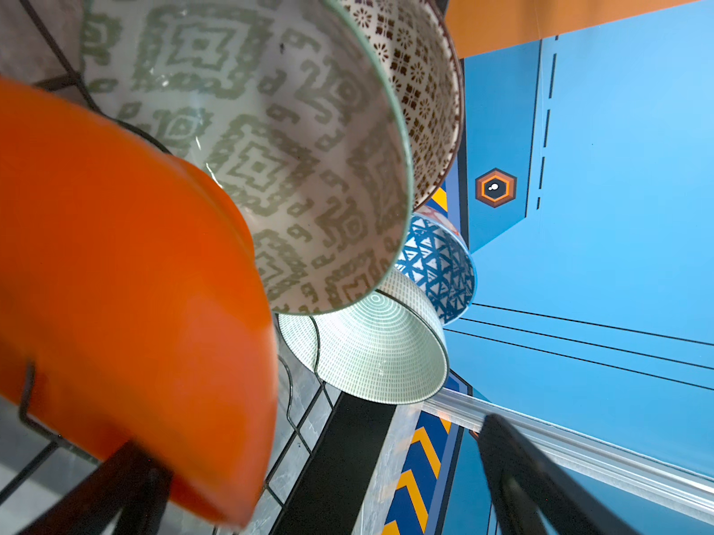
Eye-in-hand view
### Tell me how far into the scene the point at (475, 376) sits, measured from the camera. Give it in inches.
24 inches.

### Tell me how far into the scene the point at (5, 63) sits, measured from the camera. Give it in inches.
4 inches.

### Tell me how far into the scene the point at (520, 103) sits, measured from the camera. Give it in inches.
12 inches.

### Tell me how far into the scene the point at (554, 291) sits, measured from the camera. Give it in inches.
16 inches.

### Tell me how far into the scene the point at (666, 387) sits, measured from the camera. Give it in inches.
17 inches.

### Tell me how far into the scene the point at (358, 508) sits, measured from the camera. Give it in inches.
8 inches.

